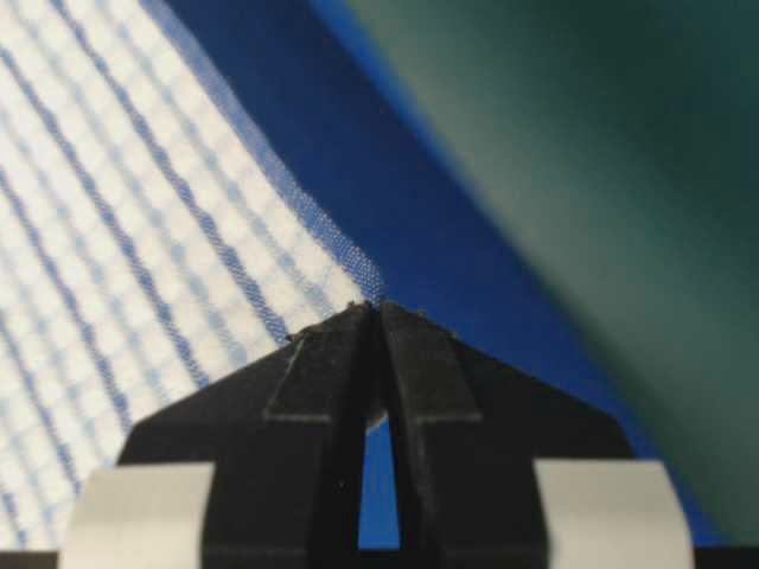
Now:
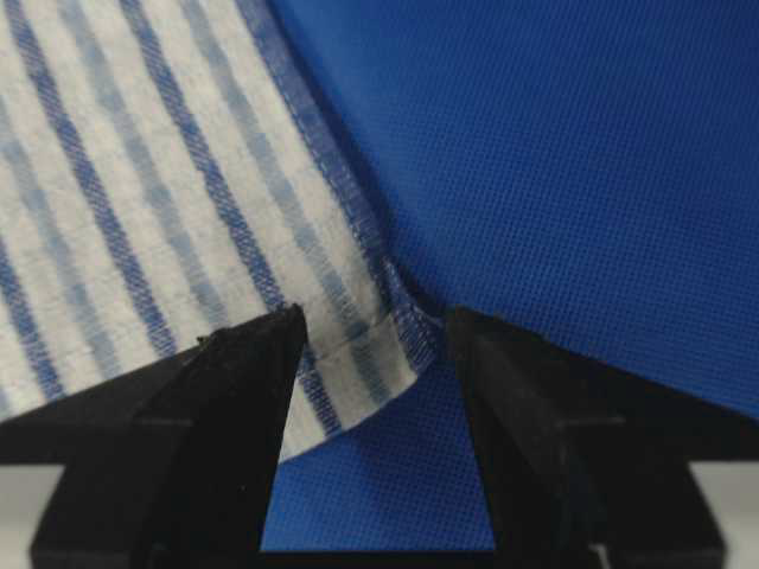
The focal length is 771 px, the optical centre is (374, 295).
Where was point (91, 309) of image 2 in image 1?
out of view
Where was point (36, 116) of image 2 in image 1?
out of view
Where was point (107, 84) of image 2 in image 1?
out of view
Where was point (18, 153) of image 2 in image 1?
out of view
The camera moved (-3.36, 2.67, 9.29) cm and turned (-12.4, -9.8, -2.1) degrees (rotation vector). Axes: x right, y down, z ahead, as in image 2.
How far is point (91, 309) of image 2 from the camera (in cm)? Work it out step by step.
Same point in image 1: out of view, so can't triangulate
Estimated depth ≈ 18.8 cm
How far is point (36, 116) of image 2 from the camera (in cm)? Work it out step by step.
Same point in image 1: out of view, so can't triangulate
Estimated depth ≈ 19.9 cm
